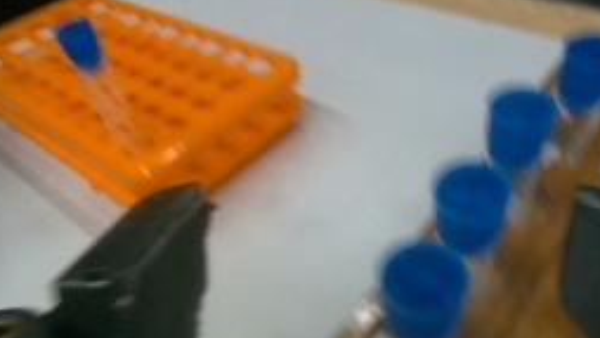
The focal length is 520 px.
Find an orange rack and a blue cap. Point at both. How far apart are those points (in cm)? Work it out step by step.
Orange rack: at (213, 100), depth ≈ 29.2 cm
Blue cap: at (426, 275), depth ≈ 9.7 cm
Offset across the image ≈ 10.8 cm
Depth offset = 29.2 - 9.7 = 19.5 cm
Distance = sqrt(offset across the image^2 + depth offset^2) = sqrt(10.8^2 + 19.5^2) = 22.3 cm
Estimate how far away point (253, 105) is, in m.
0.286
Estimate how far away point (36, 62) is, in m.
0.345
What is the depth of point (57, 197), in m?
0.314
